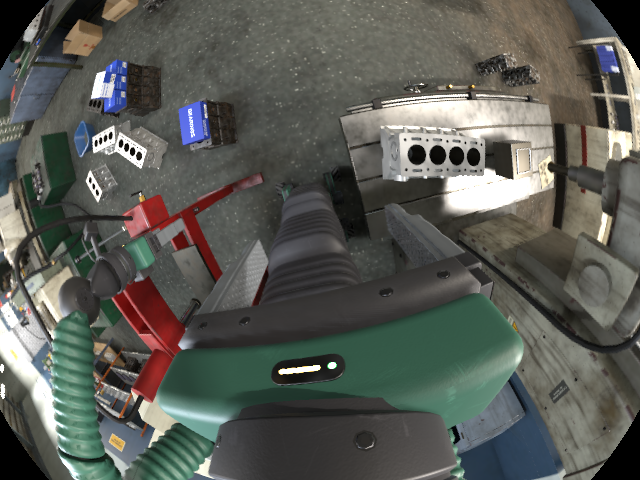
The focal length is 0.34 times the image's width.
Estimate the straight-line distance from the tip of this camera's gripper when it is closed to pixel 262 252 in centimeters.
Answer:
5.6

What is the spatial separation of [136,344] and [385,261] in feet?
14.207

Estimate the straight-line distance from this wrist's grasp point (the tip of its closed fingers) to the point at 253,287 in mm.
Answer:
73

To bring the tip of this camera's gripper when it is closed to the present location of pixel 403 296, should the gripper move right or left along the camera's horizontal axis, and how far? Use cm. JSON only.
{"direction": "right", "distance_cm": 2.2}

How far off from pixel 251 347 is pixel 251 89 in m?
1.761

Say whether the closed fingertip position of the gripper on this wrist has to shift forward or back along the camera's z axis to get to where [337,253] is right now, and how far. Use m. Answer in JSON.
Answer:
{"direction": "forward", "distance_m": 0.529}

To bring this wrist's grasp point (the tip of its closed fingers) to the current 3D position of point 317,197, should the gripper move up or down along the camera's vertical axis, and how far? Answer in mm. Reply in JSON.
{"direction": "up", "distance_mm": 195}

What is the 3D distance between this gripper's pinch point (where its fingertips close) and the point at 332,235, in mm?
547

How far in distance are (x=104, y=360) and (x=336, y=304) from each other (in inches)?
264.88

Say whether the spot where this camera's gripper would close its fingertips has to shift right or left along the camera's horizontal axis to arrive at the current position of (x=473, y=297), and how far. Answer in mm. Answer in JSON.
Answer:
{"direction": "right", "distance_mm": 41}

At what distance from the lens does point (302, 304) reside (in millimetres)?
73

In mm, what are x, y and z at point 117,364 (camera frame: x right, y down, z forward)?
(-4560, 2804, 2796)

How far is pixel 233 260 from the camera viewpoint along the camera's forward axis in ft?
6.171

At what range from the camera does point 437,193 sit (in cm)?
101.4

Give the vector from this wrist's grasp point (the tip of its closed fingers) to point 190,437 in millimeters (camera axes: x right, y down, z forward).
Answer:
(-220, 335, 24)

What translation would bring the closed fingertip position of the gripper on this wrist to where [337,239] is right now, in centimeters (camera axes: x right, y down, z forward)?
(5.5, 0.3, 54.4)

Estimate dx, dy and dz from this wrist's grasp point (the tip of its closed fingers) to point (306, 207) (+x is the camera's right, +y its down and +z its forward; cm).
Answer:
(-6.5, -14.5, 80.9)

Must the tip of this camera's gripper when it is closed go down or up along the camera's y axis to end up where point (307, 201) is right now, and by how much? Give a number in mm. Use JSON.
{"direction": "up", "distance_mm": 174}

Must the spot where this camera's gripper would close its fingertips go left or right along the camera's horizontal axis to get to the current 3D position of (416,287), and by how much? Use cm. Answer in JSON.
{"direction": "right", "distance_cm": 2.7}

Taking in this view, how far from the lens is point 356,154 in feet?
3.102
